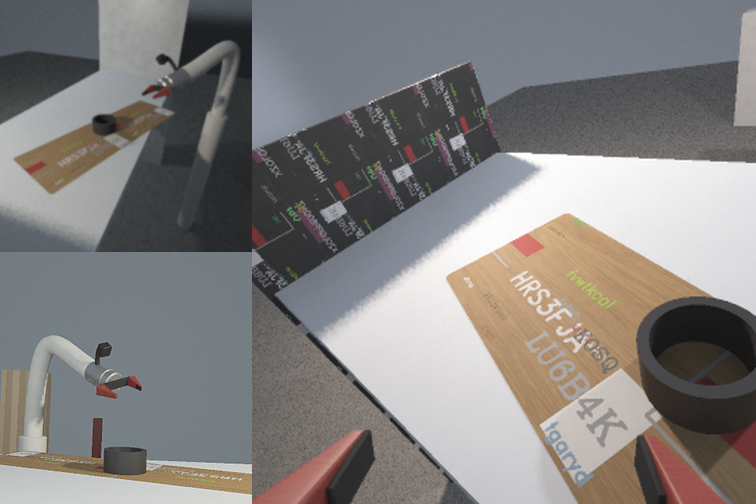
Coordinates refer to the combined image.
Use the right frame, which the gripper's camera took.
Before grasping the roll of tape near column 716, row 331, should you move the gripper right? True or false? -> True
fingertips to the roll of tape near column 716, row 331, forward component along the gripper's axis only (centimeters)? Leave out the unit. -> 18.6
